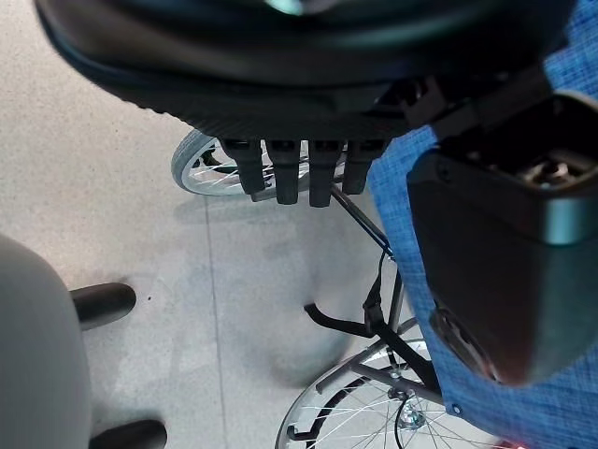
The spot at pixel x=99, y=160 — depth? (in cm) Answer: ~52.4 cm
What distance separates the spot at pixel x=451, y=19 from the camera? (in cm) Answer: ~4.2 cm
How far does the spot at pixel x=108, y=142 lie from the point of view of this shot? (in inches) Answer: ~20.8 in
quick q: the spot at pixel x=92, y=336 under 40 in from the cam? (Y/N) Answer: Y
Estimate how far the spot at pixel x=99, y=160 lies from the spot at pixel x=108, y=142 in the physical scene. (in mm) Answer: ~37 mm
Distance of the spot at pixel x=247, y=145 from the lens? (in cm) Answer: ~11.5 cm
